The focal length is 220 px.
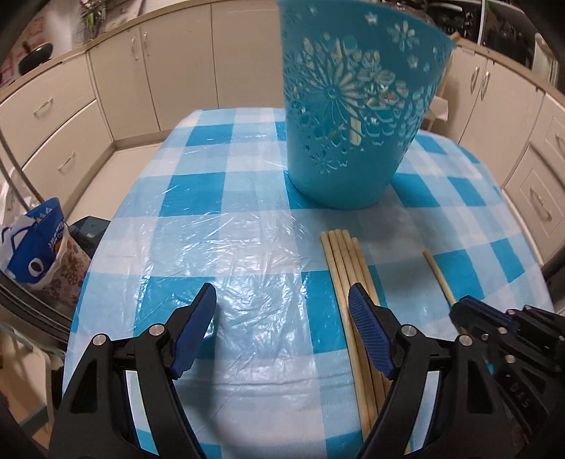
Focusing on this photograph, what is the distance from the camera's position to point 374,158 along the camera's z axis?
134 mm

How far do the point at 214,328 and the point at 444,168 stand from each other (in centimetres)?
34.3

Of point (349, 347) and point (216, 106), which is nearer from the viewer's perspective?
point (349, 347)

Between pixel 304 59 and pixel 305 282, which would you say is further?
pixel 305 282

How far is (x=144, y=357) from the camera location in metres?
0.06

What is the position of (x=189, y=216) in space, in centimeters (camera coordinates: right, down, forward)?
(-7.6, -1.1, 16.9)

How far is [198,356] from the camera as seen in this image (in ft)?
0.34

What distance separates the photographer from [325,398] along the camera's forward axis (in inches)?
3.64

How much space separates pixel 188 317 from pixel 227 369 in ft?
0.15

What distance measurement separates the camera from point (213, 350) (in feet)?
0.35

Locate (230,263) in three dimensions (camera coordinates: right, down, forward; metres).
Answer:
(-0.035, 0.024, 0.145)

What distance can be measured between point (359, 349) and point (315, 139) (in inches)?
5.44

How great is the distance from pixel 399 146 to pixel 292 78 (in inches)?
3.38

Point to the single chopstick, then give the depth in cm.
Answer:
(438,272), 14.3 cm

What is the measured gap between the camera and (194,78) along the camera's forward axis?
0.81 metres

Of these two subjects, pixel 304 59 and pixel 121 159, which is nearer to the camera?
pixel 304 59

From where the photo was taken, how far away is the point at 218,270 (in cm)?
14.1

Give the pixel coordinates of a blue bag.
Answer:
(32, 247)

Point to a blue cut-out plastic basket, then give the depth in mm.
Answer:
(357, 117), 110 mm

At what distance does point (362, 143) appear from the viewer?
0.12 meters
